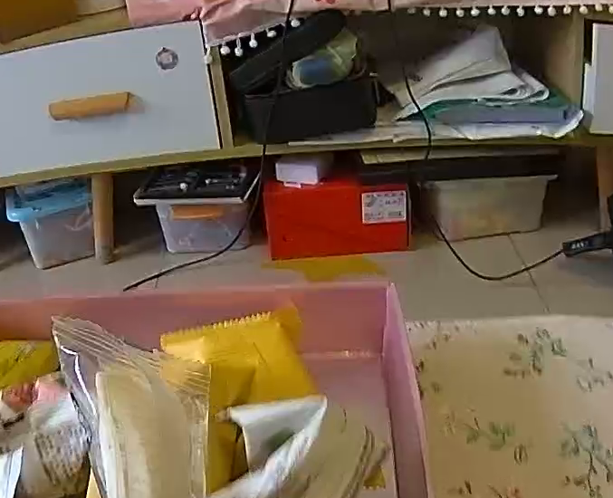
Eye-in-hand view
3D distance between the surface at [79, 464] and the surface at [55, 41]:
80.2 centimetres.
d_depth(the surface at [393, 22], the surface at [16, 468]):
77.6 centimetres.
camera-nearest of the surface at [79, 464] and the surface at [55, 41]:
The surface at [79, 464].
